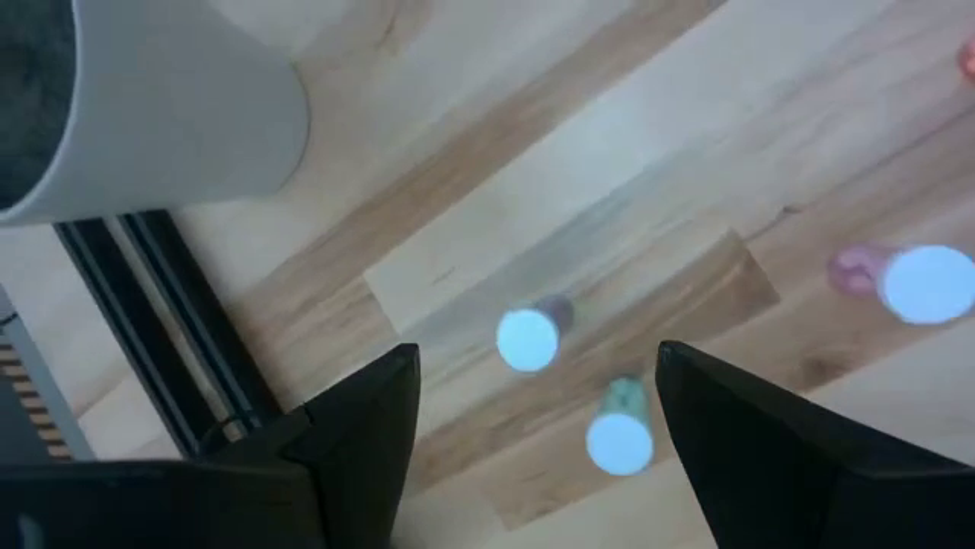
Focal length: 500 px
How far ahead of the fingertips, in the direction they point, is the white cap seen at (x=925, y=288), in cm?
5.6cm

Along the tool's pointing axis, how far past the tip is the white pot seen at (x=188, y=127), in cm?
12.8cm

left or right for the white pot seen at (x=188, y=127)
left

Can you confirm the white cap seen at (x=925, y=288) lies to the right of the end effector? (yes/no)
yes

